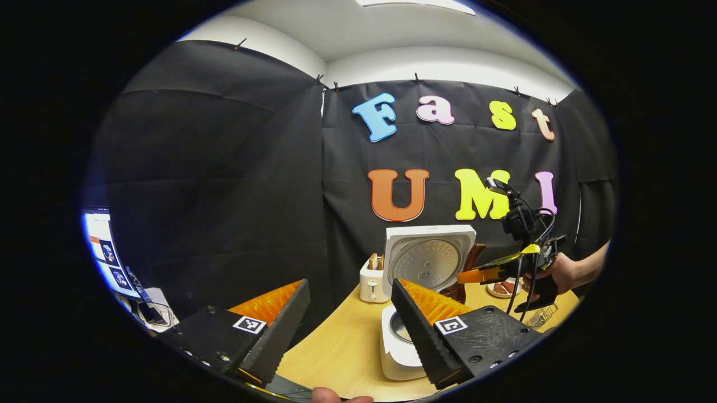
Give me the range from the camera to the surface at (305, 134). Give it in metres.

0.874 m.

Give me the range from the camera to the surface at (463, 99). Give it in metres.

0.784 m.

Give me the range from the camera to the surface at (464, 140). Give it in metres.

0.816 m.

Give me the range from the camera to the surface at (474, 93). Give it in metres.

0.750 m.

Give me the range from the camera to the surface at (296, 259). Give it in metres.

0.820 m.

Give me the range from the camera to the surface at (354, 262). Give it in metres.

1.005 m.

